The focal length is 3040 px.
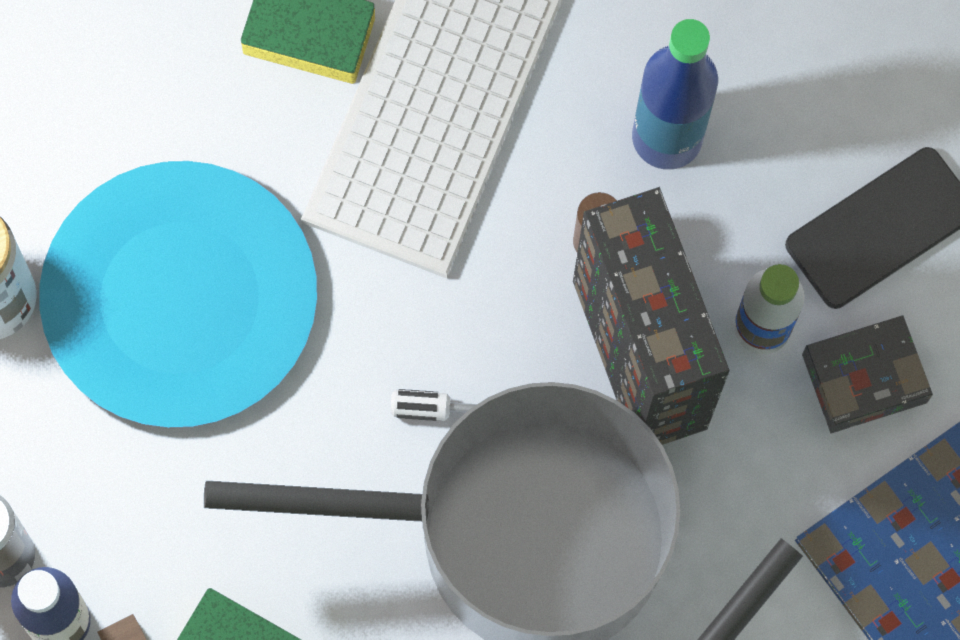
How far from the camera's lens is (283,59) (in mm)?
2540

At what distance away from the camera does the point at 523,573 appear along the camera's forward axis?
244.0cm

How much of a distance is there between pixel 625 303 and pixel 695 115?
0.641 ft

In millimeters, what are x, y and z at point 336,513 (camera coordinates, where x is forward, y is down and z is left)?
(2331, 149, 110)

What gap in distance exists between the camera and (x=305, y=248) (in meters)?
2.494

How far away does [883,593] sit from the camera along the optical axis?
2430 mm

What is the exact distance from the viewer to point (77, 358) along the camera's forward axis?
97.24 inches

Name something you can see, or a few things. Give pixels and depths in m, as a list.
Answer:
- sponge (310, 35): 2.530 m
- box (649, 316): 2.303 m

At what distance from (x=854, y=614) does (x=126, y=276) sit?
654mm

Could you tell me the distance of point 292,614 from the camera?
7.979 ft

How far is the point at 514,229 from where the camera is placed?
2.522 meters

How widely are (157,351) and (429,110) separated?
0.994 ft

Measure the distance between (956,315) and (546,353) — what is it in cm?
34.1

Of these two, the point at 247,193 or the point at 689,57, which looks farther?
the point at 247,193

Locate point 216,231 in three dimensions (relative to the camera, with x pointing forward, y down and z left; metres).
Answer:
(2.513, -0.073, 0.218)

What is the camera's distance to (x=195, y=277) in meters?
2.502

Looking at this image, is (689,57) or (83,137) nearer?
(689,57)
